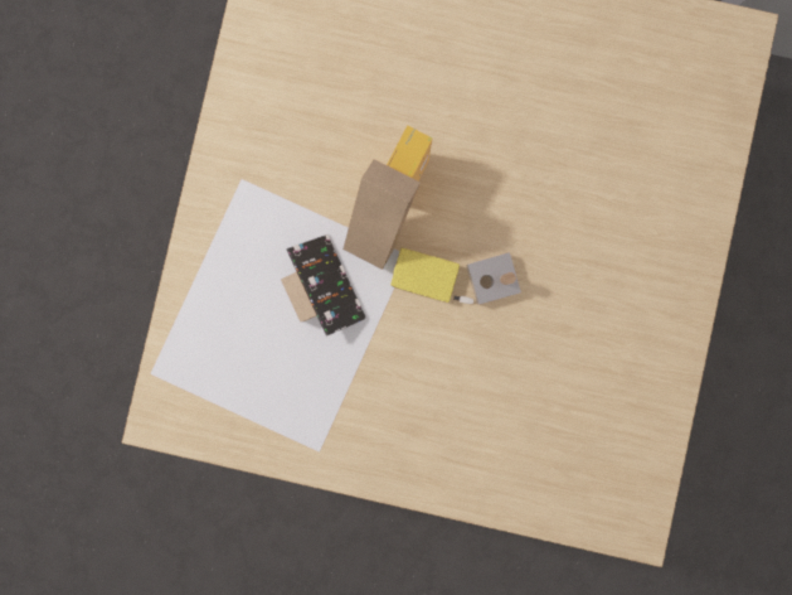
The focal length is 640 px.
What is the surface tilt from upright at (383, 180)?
about 63 degrees
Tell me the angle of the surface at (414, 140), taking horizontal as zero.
about 0 degrees
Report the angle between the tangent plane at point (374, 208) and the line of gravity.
about 28 degrees
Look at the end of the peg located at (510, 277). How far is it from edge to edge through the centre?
about 20 mm
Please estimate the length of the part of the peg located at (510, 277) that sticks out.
about 52 mm
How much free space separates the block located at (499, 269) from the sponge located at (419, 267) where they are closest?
about 15 mm
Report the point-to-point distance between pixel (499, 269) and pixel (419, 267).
about 146 mm
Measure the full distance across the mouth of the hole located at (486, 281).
about 27 mm
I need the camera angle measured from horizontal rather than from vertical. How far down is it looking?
about 88 degrees
